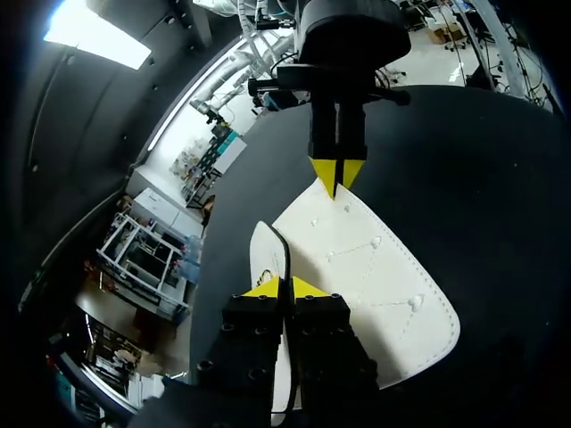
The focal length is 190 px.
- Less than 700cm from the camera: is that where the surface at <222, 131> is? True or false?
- true
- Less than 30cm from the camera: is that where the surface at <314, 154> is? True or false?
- true
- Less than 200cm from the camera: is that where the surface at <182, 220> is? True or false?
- false
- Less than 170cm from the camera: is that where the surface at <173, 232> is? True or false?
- false
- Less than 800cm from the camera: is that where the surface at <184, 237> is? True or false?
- true
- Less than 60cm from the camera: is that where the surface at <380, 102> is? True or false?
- true
